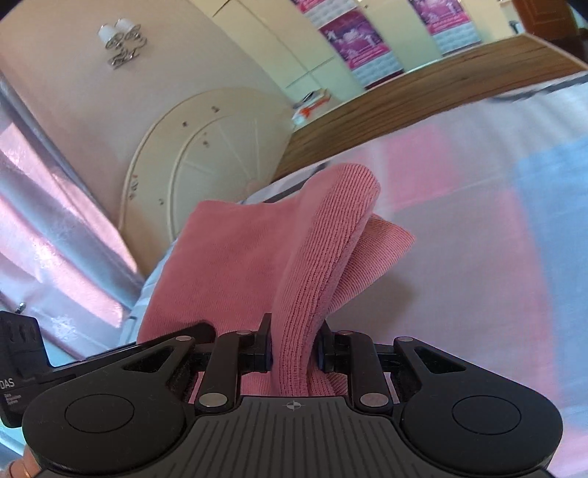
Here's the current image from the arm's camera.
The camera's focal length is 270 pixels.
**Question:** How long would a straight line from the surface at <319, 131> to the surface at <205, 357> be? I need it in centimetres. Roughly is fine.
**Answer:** 178 cm.

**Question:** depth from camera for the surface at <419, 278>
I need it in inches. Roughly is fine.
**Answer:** 9 in.

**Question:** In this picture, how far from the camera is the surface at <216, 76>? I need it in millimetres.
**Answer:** 1535 mm.

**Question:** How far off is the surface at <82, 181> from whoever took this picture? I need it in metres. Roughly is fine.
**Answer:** 0.75 m.

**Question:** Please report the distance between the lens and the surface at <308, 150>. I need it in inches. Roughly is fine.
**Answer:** 62 in.

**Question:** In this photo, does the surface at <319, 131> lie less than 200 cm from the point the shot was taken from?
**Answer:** Yep.

